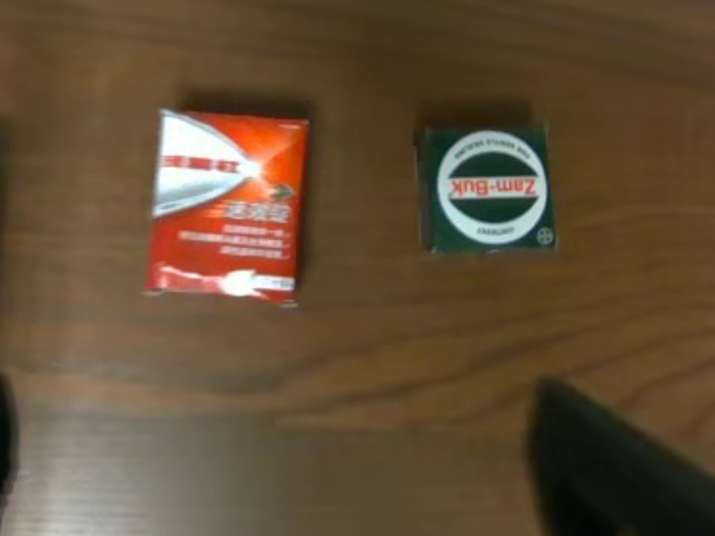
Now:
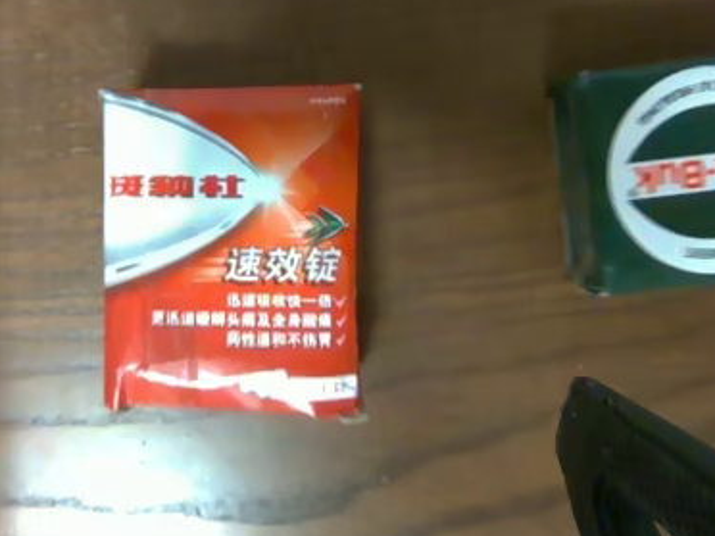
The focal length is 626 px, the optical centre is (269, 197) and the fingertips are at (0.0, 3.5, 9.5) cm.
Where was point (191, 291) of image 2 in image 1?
[204, 221]
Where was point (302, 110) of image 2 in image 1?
[276, 130]
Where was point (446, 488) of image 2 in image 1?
[345, 379]
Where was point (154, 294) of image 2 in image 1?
[183, 222]
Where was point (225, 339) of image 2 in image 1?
[221, 250]
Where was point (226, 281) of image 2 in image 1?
[224, 218]
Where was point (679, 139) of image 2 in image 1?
[475, 168]
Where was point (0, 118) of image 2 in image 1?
[89, 123]
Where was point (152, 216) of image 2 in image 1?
[187, 178]
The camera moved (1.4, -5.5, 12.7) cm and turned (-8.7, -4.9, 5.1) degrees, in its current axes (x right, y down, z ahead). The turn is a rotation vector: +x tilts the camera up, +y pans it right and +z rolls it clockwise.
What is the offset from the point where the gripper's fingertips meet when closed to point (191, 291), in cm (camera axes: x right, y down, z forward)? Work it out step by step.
Match in image 1: (204, 221)
Lens distortion: small
With the camera's turn undone = (204, 221) rotated by (8.7, 4.9, -5.1) degrees = (256, 129)
Disparity in y = 129 − 291 = -162 px
Pixels from centre = 129 − 197 = -68 px
Depth = (focal length × move down − pixels from centre × move ahead) / disparity = (626 × (-5.5) − (-68) × 12.7) / (-162) = (-3443 − (-863.6)) / (-162) = -2579.4 / (-162) = 15.9 cm
Right of the camera = (x − centre x) × depth / focal length = (191 − 269) × 15.9 / 626 = -2.0 cm
Down from the camera = (y − centre y) × depth / focal length = (291 − 197) × 15.9 / 626 = 2.4 cm
From the fingertips = (right, down, depth) − fingertips = (-2.0, 2.4, 15.9) − (0.0, 3.5, 9.5) = (-2.0, -1.1, 6.4) cm
Is that point where the fingertips would close? no
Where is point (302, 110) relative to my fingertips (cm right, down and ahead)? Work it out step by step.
Match in image 1: (276, 130)
Lens distortion: small
With the camera's turn undone = (276, 130) rotated by (8.7, 4.9, -5.1) degrees = (320, 28)
Disparity in y = 28 − 110 = -82 px
Pixels from centre = 28 − 197 = -169 px
Depth = (focal length × move down − pixels from centre × move ahead) / disparity = (626 × (-5.5) − (-169) × 12.7) / (-82) = (-3443 − (-2146.3)) / (-82) = -1296.7 / (-82) = 15.8 cm
Right of the camera = (x − centre x) × depth / focal length = (302 − 269) × 15.8 / 626 = 0.8 cm
Down from the camera = (y − centre y) × depth / focal length = (110 − 197) × 15.8 / 626 = -2.2 cm
From the fingertips = (right, down, depth) − fingertips = (0.8, -2.2, 15.8) − (0.0, 3.5, 9.5) = (0.8, -5.7, 6.3) cm
Is that point where the fingertips would close? no
